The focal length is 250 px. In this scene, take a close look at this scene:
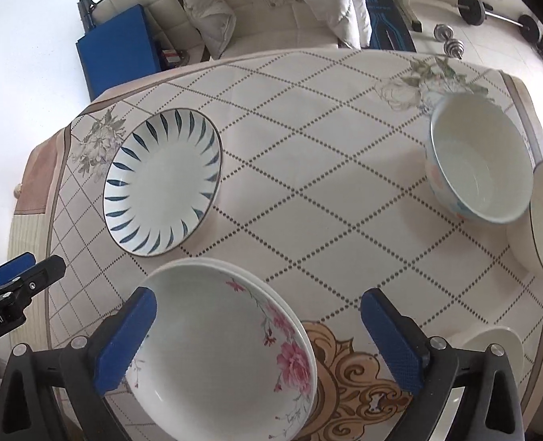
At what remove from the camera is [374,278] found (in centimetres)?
20.2

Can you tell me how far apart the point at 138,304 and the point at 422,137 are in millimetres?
274

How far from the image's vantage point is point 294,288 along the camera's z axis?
0.218 meters

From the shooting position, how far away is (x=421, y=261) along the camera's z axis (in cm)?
19.3

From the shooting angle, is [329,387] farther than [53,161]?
No

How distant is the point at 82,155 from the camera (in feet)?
1.169

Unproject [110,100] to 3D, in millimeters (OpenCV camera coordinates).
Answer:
(-312, -238, 365)

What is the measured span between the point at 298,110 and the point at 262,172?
82 millimetres

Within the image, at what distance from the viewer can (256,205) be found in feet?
0.799

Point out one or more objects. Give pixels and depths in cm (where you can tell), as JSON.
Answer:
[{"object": "small flowered bowl", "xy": [510, 346]}, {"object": "pastel-spotted bowl", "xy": [480, 163]}, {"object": "table", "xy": [320, 171], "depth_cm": 23.3}, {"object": "blue-leaf plate", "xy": [164, 183], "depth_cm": 27.4}]

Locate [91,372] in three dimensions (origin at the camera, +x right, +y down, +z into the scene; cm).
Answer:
(-5.6, 4.8, 5.1)

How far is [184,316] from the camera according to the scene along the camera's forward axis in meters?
0.213

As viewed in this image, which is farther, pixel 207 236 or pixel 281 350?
pixel 207 236

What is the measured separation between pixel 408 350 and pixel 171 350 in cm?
22.9

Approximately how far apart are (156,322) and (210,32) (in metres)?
0.888

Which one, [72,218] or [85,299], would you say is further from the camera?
[72,218]

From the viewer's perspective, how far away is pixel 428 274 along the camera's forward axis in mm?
188

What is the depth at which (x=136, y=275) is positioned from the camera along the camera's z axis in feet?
0.875
